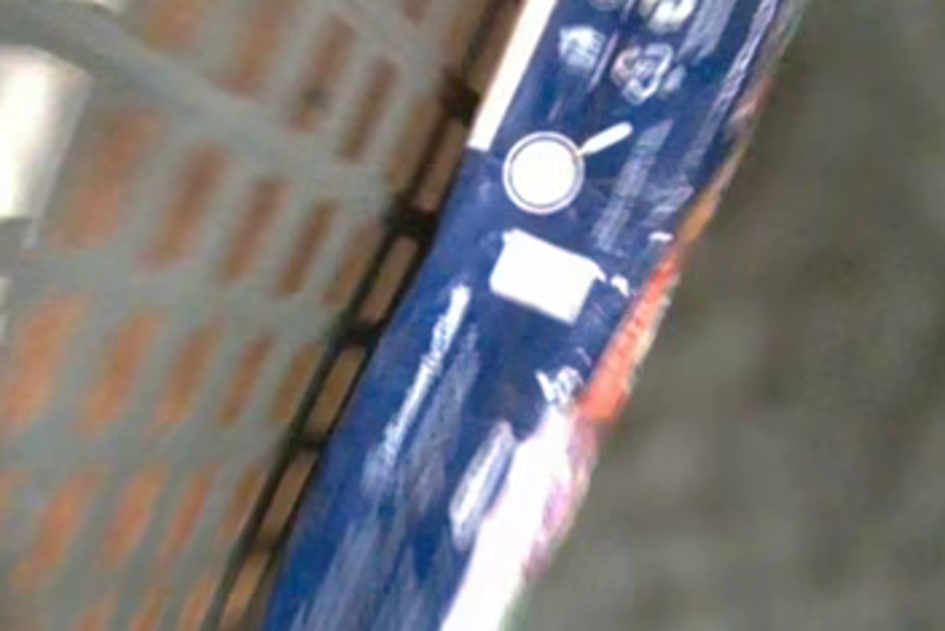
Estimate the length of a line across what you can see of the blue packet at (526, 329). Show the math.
Actual size ~ 5.6 cm
Endpoints: (417, 281), (633, 376)
Apparent size = sqrt((633 - 417)**2 + (376 - 281)**2) = 236 px
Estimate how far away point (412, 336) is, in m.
0.21
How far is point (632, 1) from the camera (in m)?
0.19
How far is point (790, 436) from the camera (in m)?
0.25
